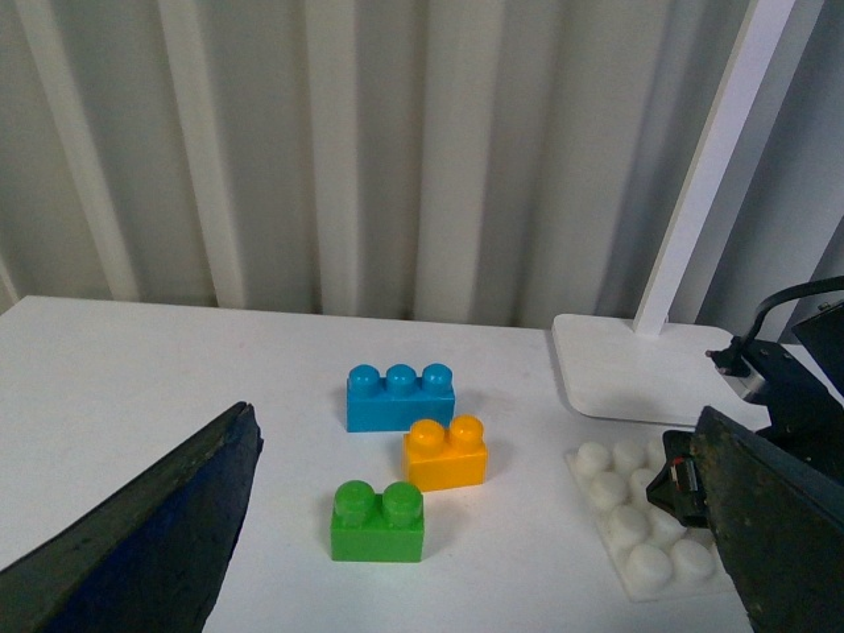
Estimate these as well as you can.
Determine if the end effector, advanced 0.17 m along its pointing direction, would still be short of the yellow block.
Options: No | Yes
Yes

